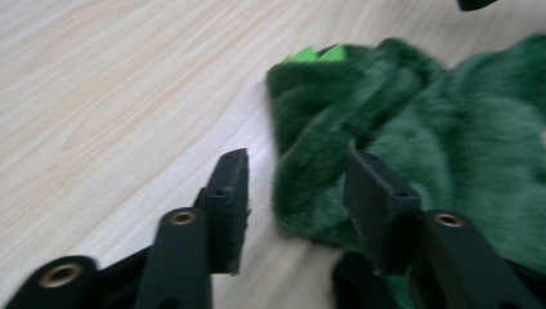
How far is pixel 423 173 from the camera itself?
124 millimetres

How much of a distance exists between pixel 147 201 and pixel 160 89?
0.249 feet

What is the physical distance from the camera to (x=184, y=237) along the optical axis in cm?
6.3

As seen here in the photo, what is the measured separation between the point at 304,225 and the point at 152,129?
0.350 feet

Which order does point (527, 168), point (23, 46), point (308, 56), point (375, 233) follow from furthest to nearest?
point (23, 46) > point (308, 56) > point (527, 168) > point (375, 233)

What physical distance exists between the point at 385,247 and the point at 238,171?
0.047m

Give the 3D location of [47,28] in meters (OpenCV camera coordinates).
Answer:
(-0.164, -0.091, 0.201)

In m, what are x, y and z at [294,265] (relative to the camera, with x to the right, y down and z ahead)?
(0.011, 0.056, 0.140)

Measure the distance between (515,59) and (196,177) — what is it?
181mm

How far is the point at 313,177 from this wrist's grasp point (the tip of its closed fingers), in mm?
25

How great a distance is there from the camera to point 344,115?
0.138 meters

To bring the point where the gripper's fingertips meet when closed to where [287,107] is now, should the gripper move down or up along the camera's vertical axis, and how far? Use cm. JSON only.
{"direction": "up", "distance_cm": 3.3}

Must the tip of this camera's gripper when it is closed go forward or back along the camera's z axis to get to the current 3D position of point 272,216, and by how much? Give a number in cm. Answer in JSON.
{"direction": "forward", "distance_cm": 3.6}

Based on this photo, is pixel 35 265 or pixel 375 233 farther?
pixel 35 265

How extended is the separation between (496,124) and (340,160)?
0.068 m

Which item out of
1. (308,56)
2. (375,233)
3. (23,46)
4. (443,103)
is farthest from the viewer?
(23,46)

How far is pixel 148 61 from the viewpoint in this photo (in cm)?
19.3

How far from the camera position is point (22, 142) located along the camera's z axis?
0.160m

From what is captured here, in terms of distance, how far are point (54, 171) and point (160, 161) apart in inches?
2.24

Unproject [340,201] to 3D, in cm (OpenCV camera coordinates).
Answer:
(3.1, 2.2, 12.9)

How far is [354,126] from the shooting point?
0.138 m

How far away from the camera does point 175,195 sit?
0.152 metres

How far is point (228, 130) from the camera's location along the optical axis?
0.172 meters

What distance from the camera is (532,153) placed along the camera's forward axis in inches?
4.59

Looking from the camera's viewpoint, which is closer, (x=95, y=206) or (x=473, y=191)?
(x=473, y=191)

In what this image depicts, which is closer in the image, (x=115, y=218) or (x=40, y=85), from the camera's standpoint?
(x=115, y=218)

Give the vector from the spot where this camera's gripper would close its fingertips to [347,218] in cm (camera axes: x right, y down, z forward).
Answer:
(2.3, 2.1, 1.1)
